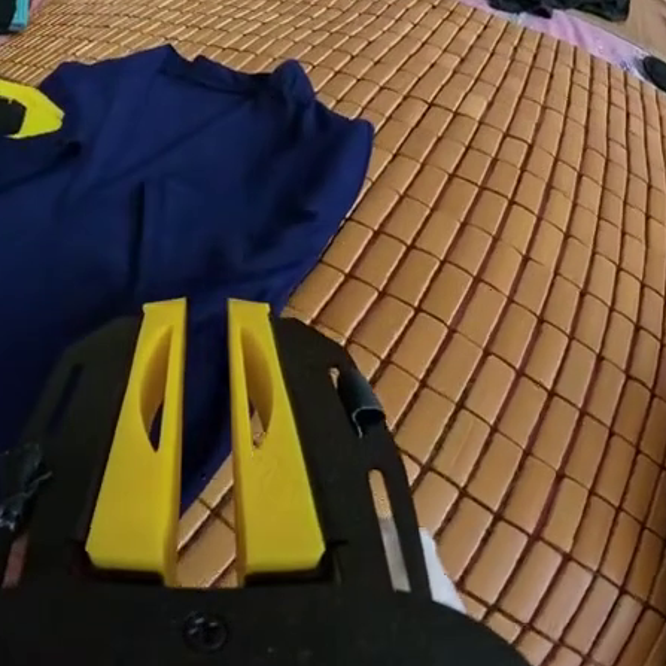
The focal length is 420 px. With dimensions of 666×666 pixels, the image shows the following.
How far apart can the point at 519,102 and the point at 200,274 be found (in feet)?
1.07

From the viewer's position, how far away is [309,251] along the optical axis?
0.24m

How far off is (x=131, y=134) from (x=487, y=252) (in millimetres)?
293

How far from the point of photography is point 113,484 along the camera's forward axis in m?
0.06

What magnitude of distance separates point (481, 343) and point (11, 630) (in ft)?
0.76

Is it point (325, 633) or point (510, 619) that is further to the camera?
point (510, 619)

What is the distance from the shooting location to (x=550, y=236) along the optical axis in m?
0.27

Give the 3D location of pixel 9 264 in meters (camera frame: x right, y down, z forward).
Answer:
(-0.222, -0.047, 0.229)

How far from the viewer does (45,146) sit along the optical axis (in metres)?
0.27

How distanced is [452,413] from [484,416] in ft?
0.06

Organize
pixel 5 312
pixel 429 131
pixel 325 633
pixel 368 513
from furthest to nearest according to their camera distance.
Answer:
pixel 429 131 > pixel 5 312 > pixel 368 513 > pixel 325 633

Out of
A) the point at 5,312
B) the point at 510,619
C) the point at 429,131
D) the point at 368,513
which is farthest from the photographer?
the point at 429,131

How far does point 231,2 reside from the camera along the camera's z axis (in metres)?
0.44

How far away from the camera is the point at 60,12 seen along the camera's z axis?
0.46 meters

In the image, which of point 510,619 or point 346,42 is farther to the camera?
point 346,42

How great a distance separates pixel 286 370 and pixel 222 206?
207 millimetres

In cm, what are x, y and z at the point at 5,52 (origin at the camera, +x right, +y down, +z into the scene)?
(-45.5, -42.4, 39.7)

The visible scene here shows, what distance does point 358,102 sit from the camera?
1.062 feet

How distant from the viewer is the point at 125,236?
0.813ft

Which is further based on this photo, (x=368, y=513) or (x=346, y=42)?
(x=346, y=42)

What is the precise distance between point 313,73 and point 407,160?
5.44 inches

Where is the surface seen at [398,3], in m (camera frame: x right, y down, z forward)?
(0.108, -0.389, 0.424)

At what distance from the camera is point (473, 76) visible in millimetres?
353
